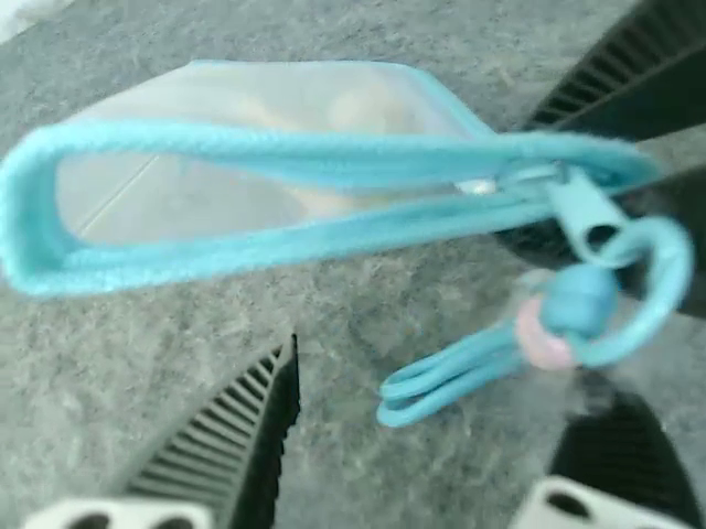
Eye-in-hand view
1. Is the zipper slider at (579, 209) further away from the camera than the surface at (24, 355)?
no
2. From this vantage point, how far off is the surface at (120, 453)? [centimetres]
19.9 cm
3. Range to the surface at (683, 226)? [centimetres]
8.1 cm
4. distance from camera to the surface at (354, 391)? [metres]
0.193 m
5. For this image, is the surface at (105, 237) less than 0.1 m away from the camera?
no
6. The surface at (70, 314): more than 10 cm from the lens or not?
yes
